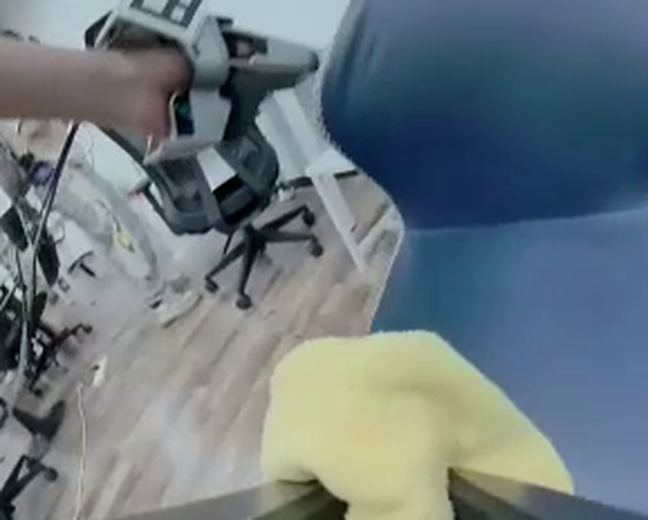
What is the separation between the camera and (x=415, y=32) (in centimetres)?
34.4

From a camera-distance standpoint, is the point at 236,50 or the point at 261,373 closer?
the point at 236,50

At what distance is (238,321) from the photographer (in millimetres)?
1421

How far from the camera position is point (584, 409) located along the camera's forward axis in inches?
8.53

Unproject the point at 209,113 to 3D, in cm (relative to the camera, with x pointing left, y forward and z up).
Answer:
(10.3, 29.6, 12.9)

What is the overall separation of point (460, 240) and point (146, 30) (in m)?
0.42

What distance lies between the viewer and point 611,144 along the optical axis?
0.29 metres

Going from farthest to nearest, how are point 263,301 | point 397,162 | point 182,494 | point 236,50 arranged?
1. point 263,301
2. point 182,494
3. point 397,162
4. point 236,50

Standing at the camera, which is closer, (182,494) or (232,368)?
(182,494)

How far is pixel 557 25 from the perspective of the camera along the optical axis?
26.3cm

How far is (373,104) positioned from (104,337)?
243.3 centimetres

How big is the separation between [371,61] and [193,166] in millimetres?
989

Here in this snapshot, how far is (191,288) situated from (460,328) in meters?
1.77

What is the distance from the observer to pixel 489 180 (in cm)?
40.3

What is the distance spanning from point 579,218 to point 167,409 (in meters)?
1.43

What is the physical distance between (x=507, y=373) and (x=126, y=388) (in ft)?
5.67

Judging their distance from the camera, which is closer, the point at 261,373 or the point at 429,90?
the point at 429,90

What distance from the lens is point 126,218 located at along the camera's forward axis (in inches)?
58.58

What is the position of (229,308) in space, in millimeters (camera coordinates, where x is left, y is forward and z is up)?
(427, 1542, -211)

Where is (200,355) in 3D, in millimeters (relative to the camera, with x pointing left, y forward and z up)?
(520, 1383, -382)

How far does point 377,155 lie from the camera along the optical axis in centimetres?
44.1

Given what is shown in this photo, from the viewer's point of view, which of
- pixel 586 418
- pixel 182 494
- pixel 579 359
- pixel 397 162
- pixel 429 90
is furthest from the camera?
pixel 182 494

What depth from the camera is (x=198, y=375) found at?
4.223 feet
